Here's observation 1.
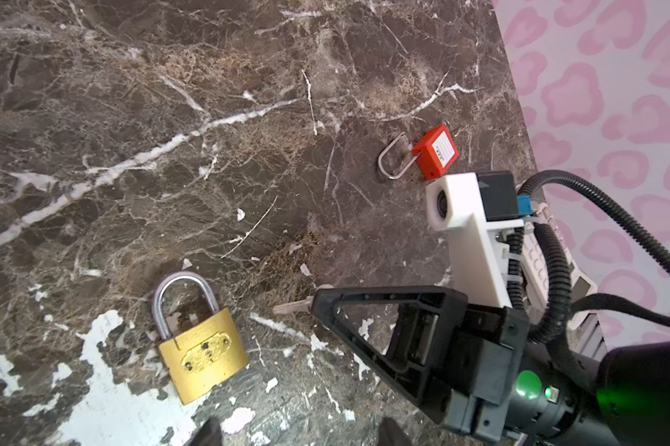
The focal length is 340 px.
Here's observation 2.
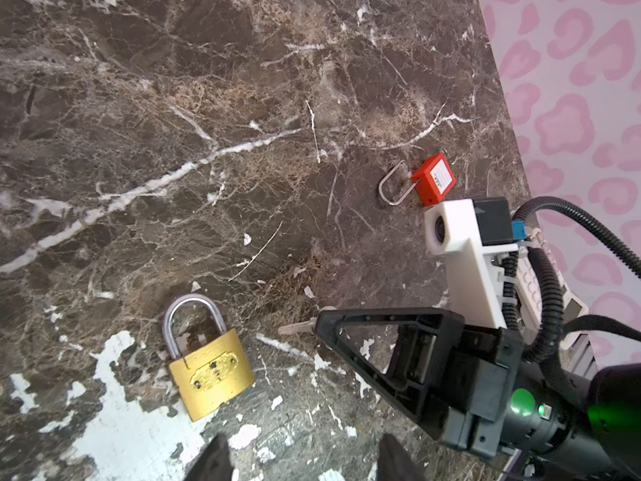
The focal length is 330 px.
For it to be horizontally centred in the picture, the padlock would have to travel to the right.
